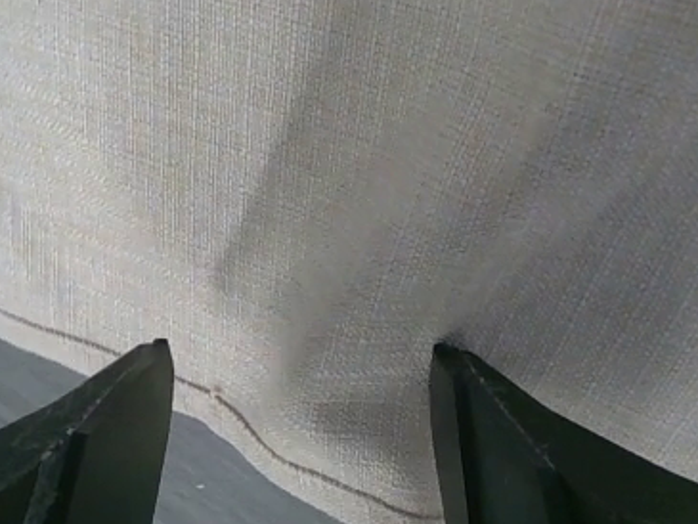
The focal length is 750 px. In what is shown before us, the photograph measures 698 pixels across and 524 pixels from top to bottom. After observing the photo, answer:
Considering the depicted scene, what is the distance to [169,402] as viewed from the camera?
14.4cm

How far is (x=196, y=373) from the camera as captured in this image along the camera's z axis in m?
0.19

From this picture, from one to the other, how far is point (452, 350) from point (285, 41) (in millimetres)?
65

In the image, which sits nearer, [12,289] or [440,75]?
[440,75]

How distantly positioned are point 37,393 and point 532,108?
0.543ft

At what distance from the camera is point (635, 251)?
0.425 ft

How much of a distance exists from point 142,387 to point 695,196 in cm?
9.5

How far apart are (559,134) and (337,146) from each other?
0.04 metres

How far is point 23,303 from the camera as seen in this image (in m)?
0.20

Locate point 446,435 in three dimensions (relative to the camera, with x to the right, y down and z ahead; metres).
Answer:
(0.019, 0.033, 0.145)

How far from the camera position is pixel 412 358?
158mm

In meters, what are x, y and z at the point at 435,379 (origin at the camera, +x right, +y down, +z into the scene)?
(0.017, 0.024, 0.151)

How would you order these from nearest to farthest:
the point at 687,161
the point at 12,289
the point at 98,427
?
the point at 98,427 < the point at 687,161 < the point at 12,289

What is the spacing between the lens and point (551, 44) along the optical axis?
0.387 feet

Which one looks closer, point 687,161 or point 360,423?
point 687,161

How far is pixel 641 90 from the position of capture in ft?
0.38

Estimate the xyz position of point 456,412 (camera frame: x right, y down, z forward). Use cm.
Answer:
(1.9, 2.7, 13.6)

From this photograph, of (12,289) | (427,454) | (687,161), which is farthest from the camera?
(12,289)

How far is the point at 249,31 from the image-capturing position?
0.14 meters

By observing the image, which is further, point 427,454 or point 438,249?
point 427,454

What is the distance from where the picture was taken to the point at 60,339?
0.655ft

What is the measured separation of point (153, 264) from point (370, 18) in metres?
0.08
